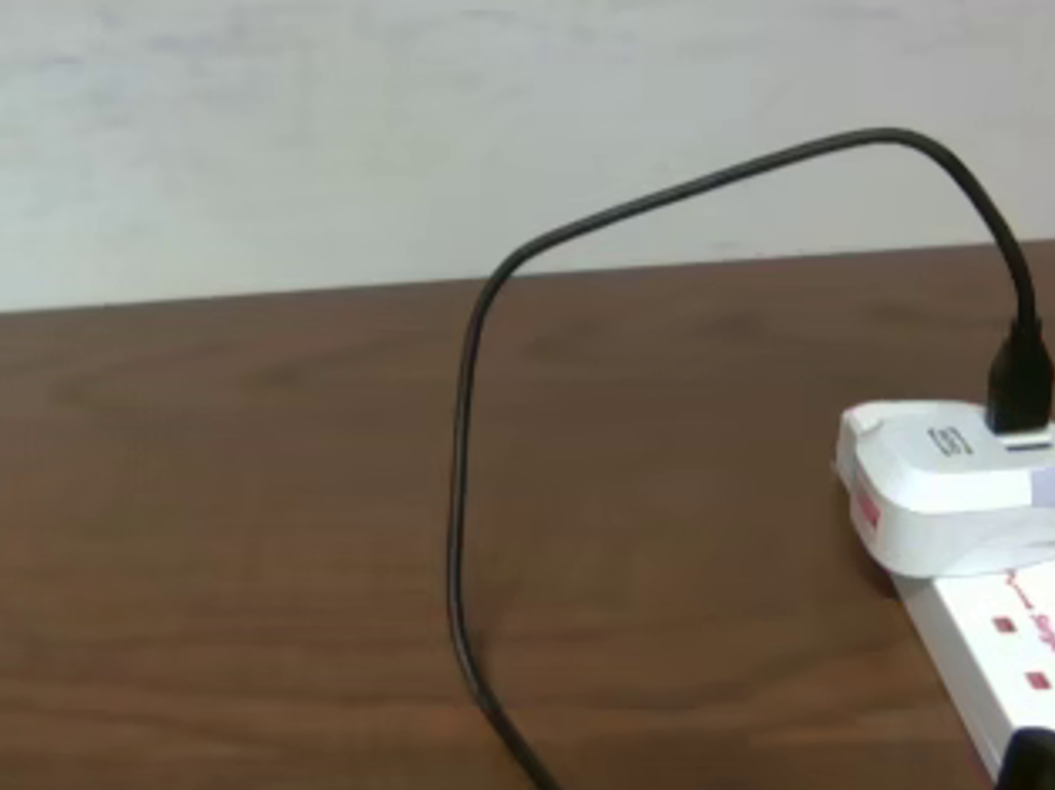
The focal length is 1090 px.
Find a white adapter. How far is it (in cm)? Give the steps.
Location: (976, 499)
Edges: (976, 408), (976, 573)
Size in the image = 573 - 408 = 165 px
True size: about 5.1 cm
Distance from the camera = focal length * true size / size in the image = 1090 * 5.1 / 165 = 33.7 cm
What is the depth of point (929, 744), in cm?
29.8
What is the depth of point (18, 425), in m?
0.521
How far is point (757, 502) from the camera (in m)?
0.397
